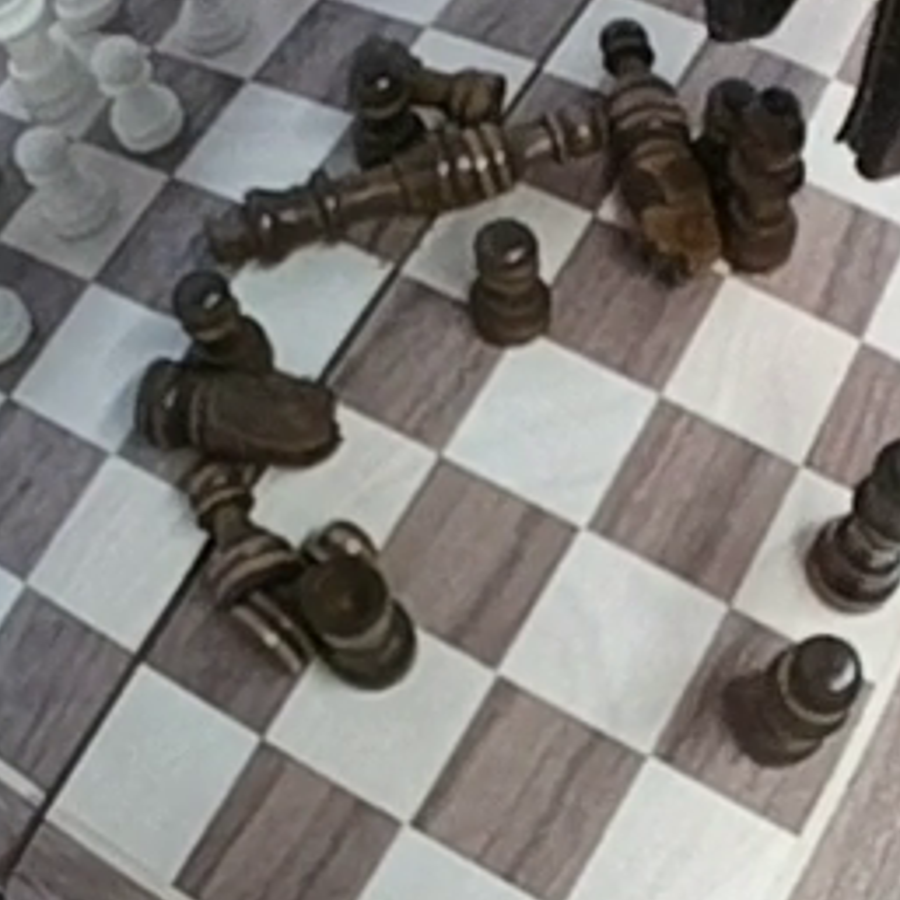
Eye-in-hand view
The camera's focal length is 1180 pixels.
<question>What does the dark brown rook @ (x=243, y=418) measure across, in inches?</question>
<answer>0.6 in</answer>
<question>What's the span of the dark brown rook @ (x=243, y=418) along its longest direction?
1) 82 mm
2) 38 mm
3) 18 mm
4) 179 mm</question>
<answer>2</answer>
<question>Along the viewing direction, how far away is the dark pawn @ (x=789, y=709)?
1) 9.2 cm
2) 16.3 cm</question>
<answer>2</answer>
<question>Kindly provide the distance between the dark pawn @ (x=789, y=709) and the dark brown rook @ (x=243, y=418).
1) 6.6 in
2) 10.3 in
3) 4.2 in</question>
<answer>3</answer>
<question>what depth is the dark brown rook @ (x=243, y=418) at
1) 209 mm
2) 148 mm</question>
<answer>1</answer>
